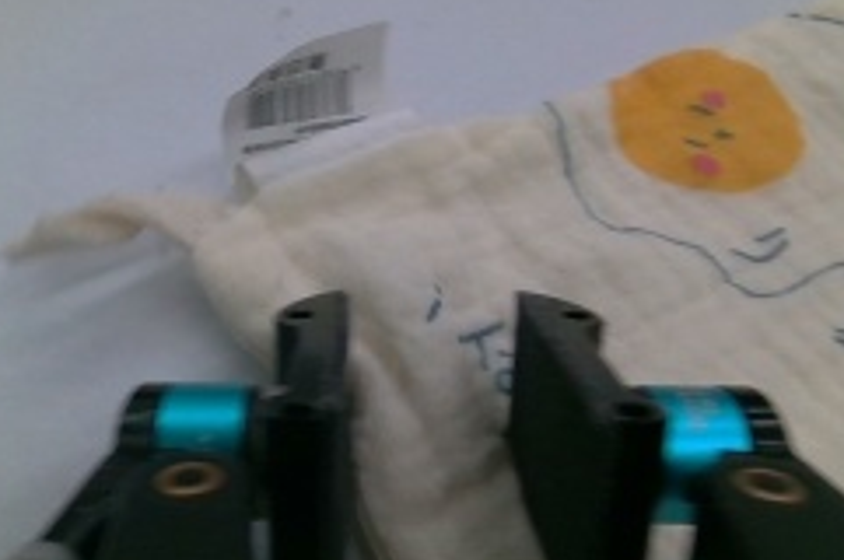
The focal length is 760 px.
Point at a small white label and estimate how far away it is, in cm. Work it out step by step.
Location: (316, 89)
Edge pixels: (293, 55), (320, 131)
Apparent size = √((320 - 293)² + (131 - 55)²) = 81 px
Actual size ≈ 1.2 cm
Distance = focal length × actual size / apparent size = 760 × 1.2 / 81 = 11.3 cm
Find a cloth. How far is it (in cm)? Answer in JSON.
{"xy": [807, 201], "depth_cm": 13.5}
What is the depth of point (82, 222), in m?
0.129
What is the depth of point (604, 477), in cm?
7.0
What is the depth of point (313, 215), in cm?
10.9
